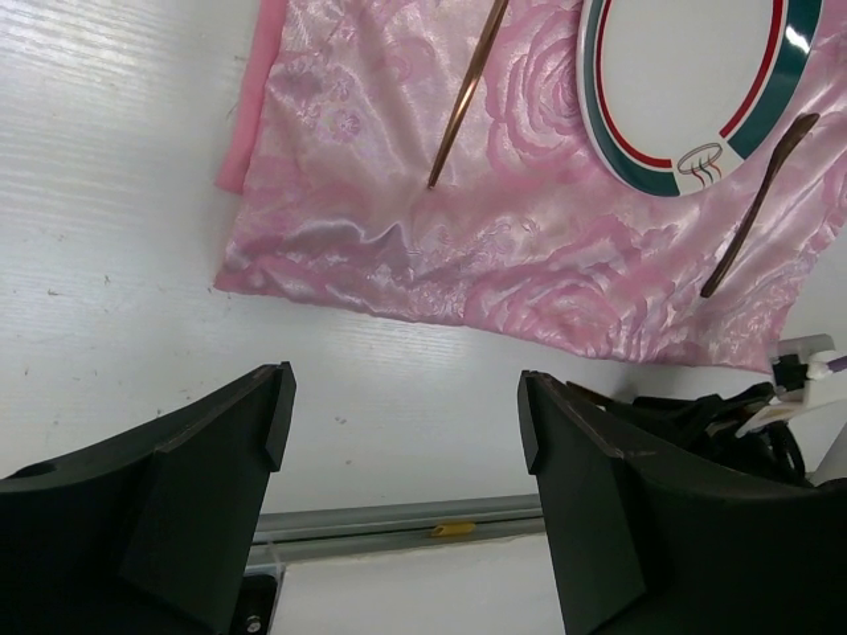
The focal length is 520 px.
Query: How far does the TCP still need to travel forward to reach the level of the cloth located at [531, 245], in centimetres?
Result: 18.4 centimetres more.
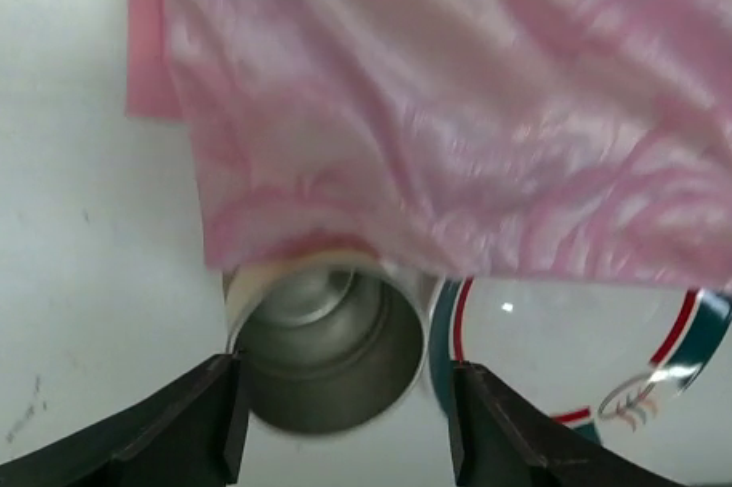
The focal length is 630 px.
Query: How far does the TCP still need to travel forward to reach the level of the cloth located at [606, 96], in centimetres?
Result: 18.2 centimetres more.
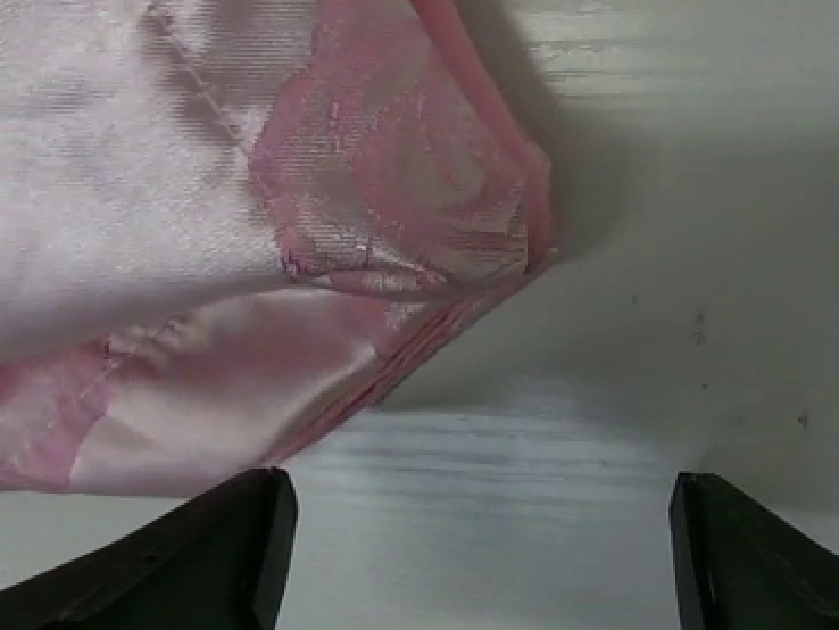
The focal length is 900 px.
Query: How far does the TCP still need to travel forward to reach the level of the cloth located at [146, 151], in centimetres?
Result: 1.9 centimetres more.
